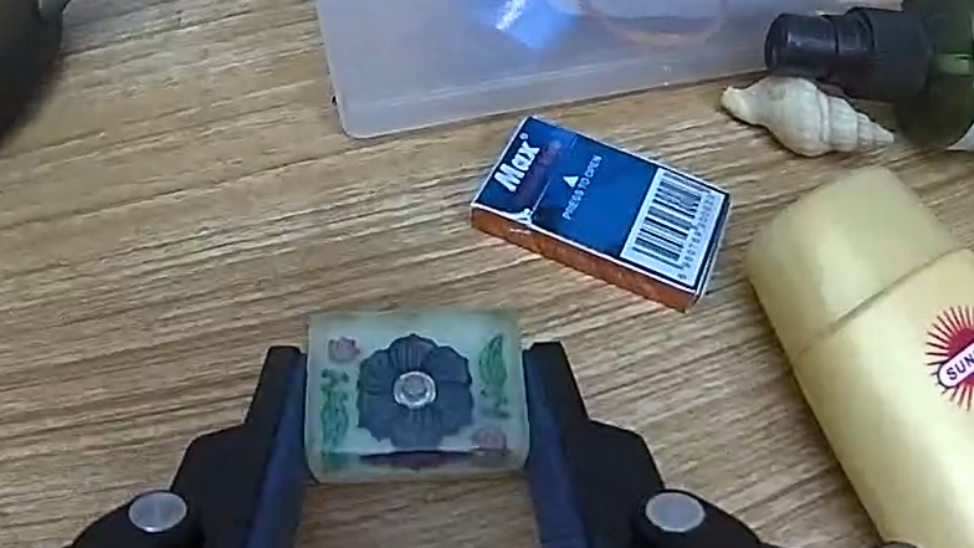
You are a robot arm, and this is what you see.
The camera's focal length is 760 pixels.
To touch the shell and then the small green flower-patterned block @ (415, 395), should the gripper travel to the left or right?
left
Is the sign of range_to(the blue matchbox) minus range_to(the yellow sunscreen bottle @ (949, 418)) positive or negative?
positive
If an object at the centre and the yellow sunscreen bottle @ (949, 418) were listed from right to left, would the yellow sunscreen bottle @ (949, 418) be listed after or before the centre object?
before
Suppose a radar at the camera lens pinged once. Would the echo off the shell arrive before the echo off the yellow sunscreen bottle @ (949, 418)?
no
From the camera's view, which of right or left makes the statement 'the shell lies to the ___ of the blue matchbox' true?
right
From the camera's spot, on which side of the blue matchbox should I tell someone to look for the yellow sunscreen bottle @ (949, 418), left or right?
right
